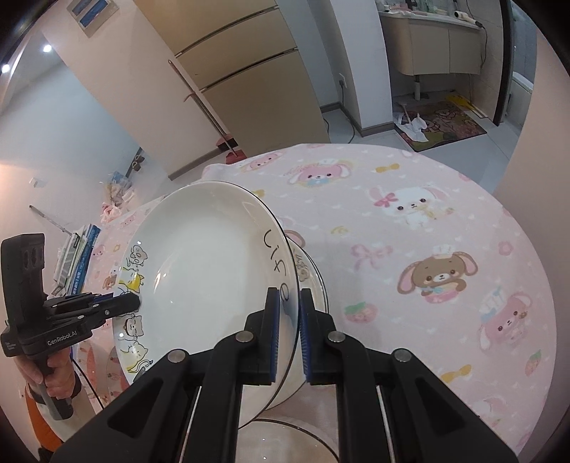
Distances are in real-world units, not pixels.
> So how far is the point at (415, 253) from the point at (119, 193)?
About 307.7 cm.
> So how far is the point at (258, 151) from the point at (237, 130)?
About 20.2 cm.
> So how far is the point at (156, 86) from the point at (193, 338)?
About 169.7 cm.
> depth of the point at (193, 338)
The point at (193, 338) sits about 15.4 cm away.
